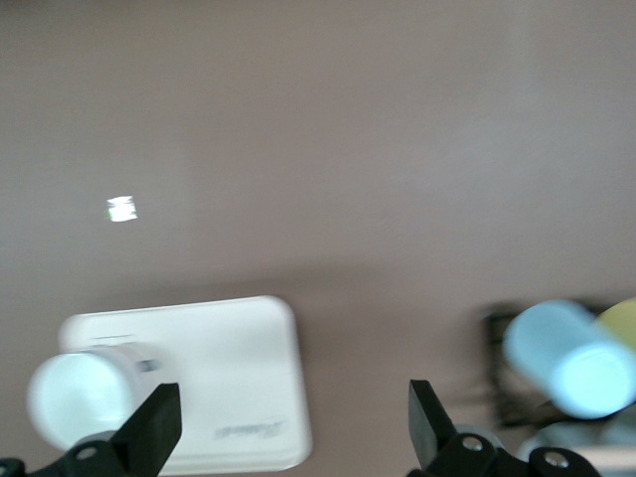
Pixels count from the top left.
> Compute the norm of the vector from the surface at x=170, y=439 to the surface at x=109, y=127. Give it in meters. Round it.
0.47
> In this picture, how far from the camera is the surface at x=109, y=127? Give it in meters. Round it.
0.49
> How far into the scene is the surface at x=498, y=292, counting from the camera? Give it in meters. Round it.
0.44
